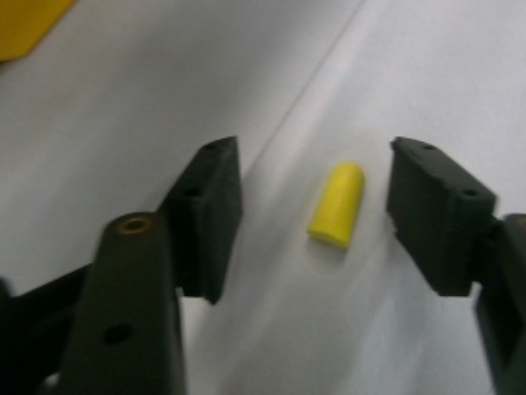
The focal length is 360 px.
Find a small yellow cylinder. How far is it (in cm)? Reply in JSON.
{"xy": [331, 227], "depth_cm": 9.7}
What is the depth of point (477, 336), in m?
0.100
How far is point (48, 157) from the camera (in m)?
0.114
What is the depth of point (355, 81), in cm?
11.8
